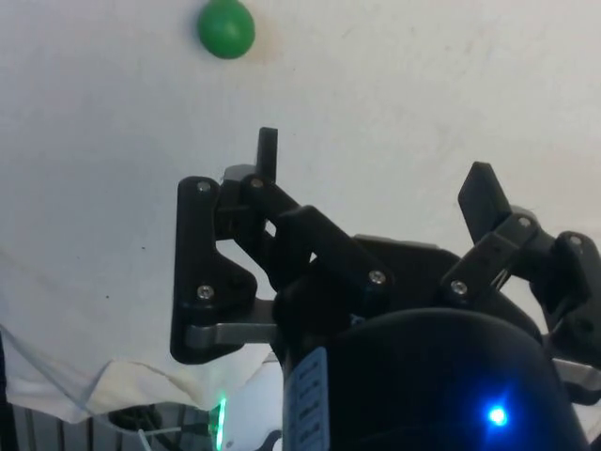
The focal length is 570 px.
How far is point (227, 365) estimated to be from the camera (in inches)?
26.56

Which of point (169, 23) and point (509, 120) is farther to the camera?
point (509, 120)

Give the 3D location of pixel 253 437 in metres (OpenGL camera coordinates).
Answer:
(-0.053, -0.219, -0.624)

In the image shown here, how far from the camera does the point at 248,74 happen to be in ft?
1.578

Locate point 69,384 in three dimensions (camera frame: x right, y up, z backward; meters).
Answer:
(-0.294, -0.188, -0.728)

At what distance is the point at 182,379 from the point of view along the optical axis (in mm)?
714

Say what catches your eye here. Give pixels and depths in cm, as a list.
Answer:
- ball [226,27]: 42.2 cm

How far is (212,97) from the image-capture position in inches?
19.42

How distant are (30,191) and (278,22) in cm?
28.9

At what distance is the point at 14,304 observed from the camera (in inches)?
25.38

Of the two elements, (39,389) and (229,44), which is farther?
(39,389)

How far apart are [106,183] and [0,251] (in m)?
0.151

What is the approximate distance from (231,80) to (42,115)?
6.68 inches

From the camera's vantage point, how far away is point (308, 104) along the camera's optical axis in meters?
0.498

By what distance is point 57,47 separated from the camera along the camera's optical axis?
0.466 m

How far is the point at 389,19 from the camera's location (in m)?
0.454

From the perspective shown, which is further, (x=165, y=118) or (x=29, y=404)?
(x=29, y=404)

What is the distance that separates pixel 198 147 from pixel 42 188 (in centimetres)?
15.9
